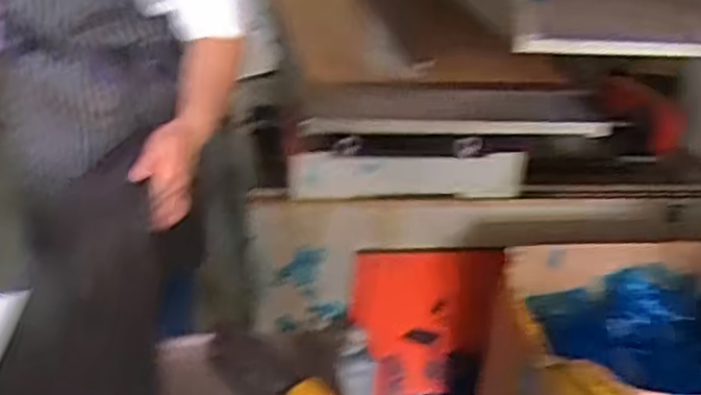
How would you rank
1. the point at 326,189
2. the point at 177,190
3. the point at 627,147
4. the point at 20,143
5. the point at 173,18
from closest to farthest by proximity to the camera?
the point at 177,190 < the point at 173,18 < the point at 20,143 < the point at 326,189 < the point at 627,147

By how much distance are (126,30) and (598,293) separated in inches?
38.59

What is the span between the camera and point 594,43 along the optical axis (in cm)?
118.8

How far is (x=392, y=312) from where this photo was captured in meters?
1.667

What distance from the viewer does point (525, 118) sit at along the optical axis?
1213 mm

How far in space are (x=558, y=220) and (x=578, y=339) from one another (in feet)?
1.311

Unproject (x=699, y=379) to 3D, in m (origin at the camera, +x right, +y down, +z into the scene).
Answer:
(0.609, 0.319, 1.342)

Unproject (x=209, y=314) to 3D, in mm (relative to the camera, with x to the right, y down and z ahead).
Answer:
(-364, 302, 1893)

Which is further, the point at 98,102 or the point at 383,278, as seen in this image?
the point at 383,278

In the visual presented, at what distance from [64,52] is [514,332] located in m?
0.898

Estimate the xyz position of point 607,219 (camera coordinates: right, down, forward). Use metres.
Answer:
(0.586, 0.049, 1.726)

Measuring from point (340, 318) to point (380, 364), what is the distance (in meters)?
0.161

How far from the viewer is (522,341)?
1324mm

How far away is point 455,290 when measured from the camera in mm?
1668

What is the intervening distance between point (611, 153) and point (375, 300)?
0.969 meters

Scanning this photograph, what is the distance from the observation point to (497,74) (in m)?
1.391

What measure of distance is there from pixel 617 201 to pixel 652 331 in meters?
0.432

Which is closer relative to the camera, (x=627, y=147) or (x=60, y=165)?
(x=60, y=165)

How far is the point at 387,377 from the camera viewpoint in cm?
172.3

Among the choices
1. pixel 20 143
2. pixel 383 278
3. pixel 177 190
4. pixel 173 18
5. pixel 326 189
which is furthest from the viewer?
pixel 383 278

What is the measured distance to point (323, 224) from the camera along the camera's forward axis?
153.7 centimetres

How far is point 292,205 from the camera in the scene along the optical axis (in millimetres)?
1490

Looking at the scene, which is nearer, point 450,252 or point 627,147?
point 450,252
